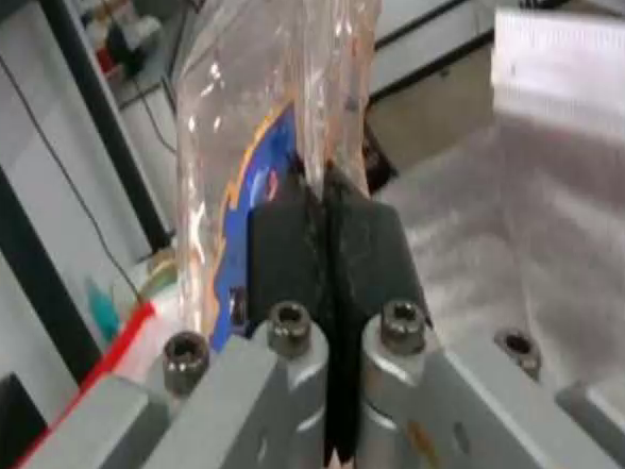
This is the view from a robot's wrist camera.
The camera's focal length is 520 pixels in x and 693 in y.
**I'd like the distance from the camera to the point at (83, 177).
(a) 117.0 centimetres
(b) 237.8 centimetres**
a

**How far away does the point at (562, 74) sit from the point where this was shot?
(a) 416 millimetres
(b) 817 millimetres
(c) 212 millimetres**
c

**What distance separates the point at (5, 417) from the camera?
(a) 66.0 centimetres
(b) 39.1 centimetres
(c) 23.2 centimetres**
a

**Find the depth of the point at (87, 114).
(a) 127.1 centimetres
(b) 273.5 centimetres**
a

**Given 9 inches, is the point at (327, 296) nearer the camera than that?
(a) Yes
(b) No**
a

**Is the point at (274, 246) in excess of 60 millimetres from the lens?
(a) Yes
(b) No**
a

